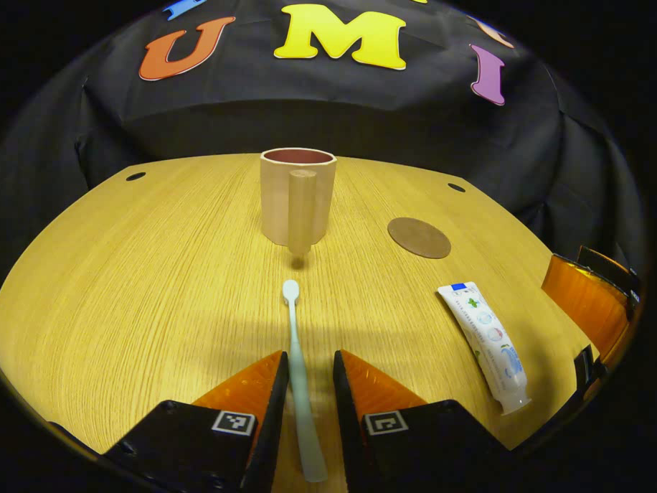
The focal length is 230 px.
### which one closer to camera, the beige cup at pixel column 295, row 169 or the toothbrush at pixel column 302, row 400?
The toothbrush.

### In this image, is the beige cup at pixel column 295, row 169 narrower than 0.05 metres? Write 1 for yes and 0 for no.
0

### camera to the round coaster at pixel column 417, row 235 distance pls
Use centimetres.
27.5 centimetres.

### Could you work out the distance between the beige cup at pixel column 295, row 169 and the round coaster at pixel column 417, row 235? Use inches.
7.3 inches.

